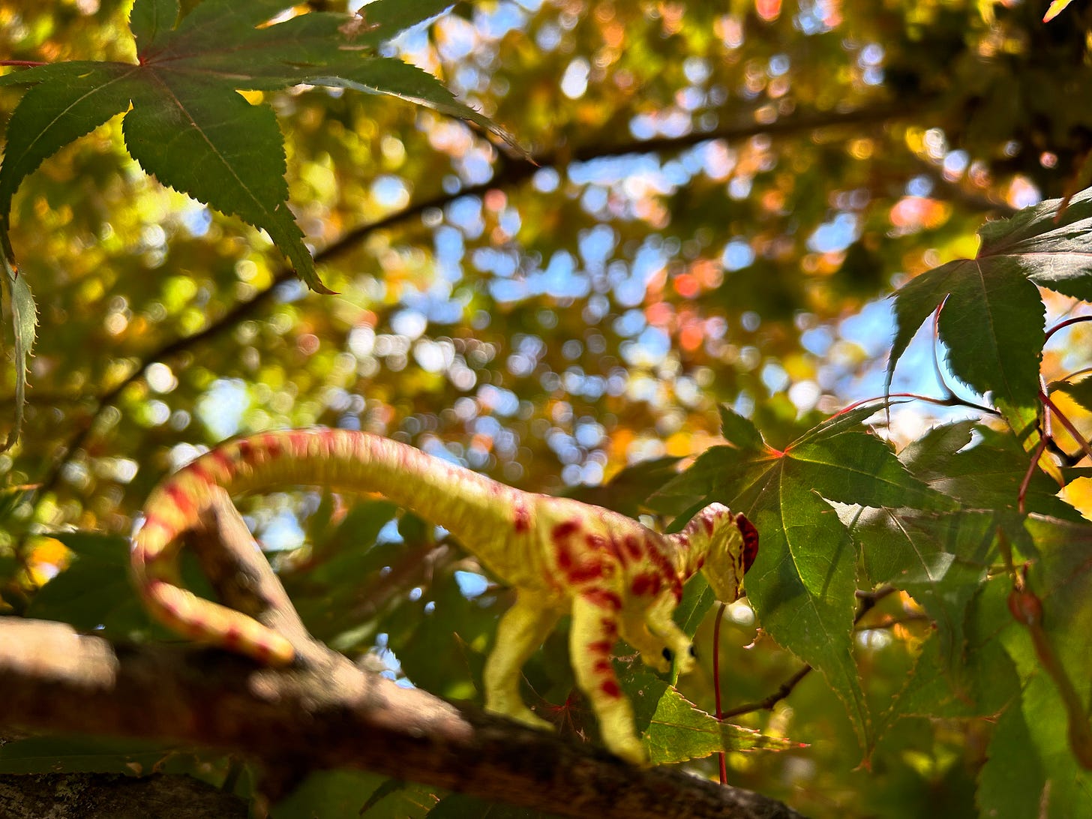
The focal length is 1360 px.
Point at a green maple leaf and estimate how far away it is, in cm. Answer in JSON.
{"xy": [804, 532], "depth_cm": 30.1}
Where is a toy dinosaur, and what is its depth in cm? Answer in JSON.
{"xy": [490, 529], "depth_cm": 25.5}
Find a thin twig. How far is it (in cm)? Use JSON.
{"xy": [718, 682], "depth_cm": 29.6}
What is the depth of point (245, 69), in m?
0.316
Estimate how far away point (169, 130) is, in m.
0.302
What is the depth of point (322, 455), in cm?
24.2
